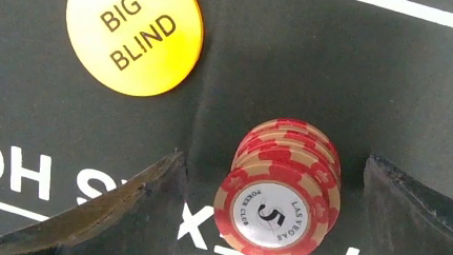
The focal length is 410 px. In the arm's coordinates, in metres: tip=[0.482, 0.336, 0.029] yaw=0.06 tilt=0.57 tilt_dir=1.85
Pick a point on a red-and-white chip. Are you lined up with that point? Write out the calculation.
Red-and-white chip: pixel (271, 209)
Going straight down, the gripper lands at: (273, 163)
Gap right in the picture ≈ 0.001 m
Gap up in the picture ≈ -0.010 m
Picture right, in the arm's axes = (cos(yaw), sin(yaw)) = (cos(0.06), sin(0.06)) = (0.998, 0.060)
Picture up, in the arm's axes = (-sin(yaw), cos(yaw)) = (-0.060, 0.998)
Move = gap right × picture right + gap up × picture up = 0.001 × (0.998, 0.060) + (-0.010) × (-0.060, 0.998) = (0.002, -0.010) m
Target = tip + move = (0.482, 0.336) + (0.002, -0.010) = (0.484, 0.326) m
Length of the move = √(0.002² + (-0.010)²) = 0.010 m
Lined up (within 0.02 m)? 0.010 < 0.02, so yes
